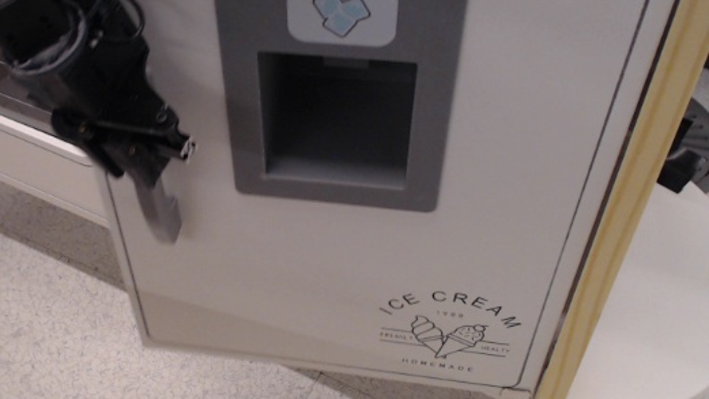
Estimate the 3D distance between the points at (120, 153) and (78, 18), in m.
0.074
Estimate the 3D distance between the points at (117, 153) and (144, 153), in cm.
1.3
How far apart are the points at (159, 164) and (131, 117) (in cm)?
6.0
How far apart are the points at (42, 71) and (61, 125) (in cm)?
6.8
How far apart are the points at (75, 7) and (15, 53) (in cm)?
3.4
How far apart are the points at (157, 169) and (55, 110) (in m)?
0.060
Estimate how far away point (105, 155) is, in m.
0.440
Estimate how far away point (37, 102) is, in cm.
43.2
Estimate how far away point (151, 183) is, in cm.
43.0
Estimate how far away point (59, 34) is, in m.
0.346
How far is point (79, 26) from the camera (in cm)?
35.2
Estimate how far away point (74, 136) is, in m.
0.417
